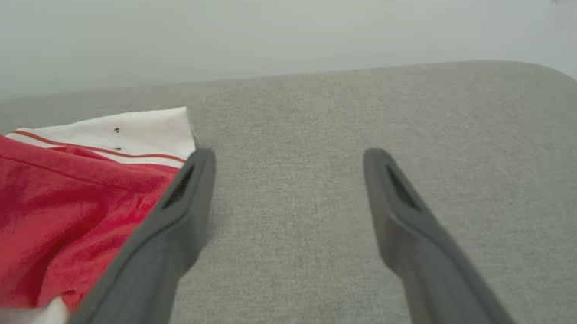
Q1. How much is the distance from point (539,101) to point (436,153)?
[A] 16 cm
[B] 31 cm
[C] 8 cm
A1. A

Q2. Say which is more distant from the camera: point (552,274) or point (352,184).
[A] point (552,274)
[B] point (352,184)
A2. B

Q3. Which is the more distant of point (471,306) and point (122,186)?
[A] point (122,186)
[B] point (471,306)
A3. A

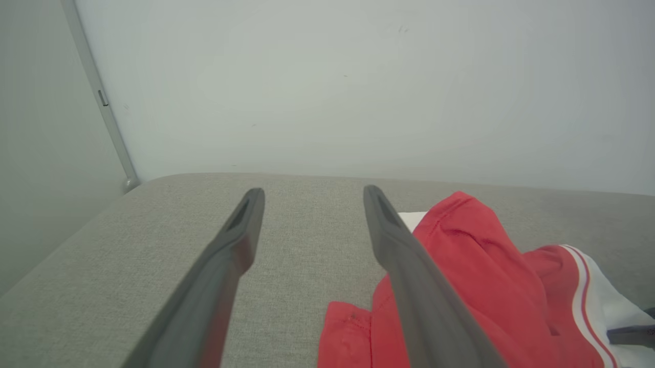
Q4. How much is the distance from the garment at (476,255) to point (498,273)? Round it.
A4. 2 cm

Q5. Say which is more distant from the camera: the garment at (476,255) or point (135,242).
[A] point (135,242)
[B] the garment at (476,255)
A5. A

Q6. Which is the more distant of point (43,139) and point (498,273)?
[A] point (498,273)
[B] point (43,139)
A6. B

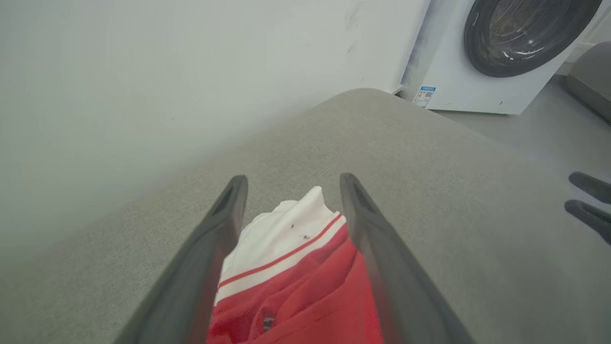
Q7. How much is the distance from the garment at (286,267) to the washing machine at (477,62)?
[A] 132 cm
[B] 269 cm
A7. A

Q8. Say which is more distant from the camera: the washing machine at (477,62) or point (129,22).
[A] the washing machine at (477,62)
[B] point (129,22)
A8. A

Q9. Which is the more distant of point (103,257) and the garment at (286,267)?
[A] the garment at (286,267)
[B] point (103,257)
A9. B

